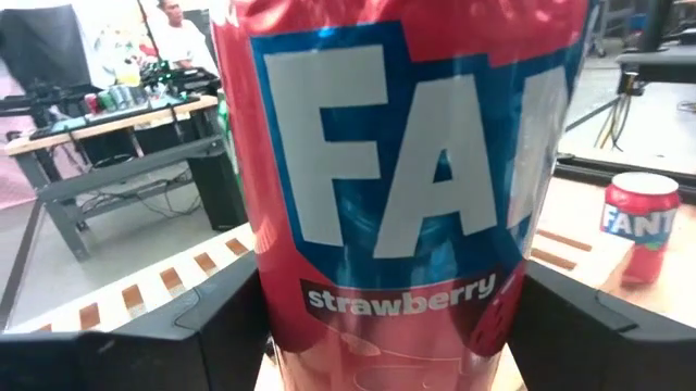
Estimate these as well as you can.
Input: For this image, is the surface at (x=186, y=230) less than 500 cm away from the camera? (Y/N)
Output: Y
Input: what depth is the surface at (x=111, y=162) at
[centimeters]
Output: 256.1
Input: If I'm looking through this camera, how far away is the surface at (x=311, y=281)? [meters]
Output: 0.065
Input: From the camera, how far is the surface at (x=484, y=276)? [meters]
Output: 0.061
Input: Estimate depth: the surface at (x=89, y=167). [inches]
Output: 98.3
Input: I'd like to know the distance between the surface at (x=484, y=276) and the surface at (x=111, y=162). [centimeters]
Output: 308.2
